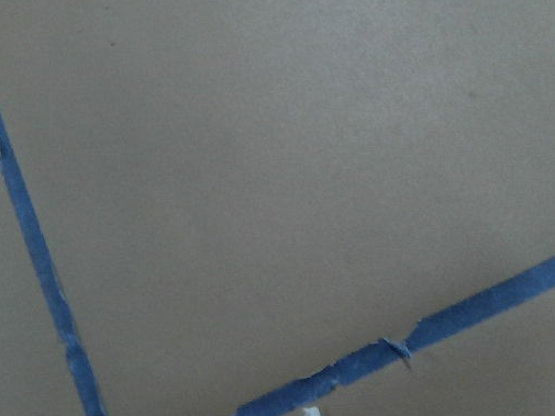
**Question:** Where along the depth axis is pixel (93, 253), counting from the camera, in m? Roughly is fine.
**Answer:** 0.24

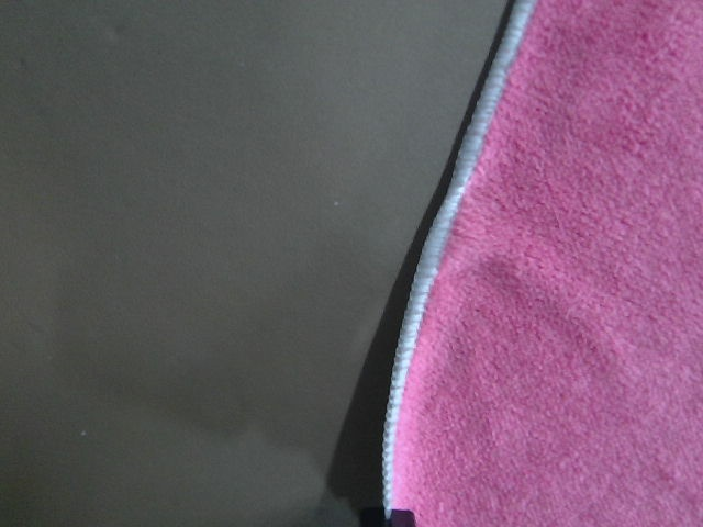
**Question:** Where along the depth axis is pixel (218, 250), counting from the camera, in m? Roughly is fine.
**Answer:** 0.17

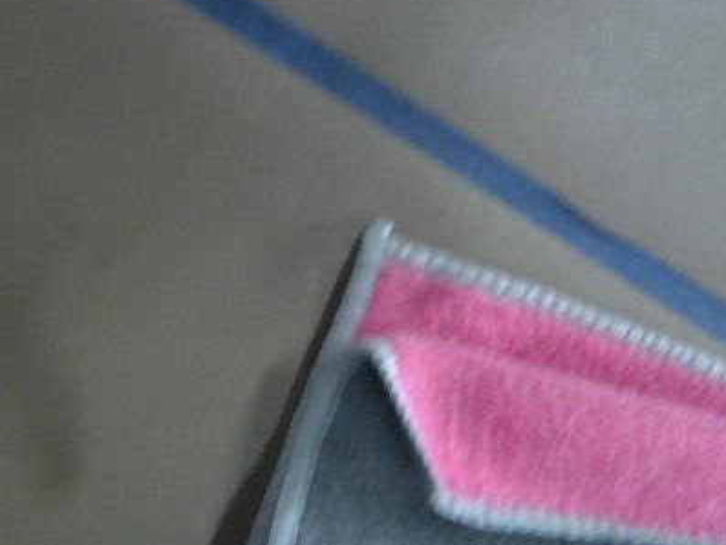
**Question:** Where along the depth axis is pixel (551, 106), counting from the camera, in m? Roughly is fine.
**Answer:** 0.20

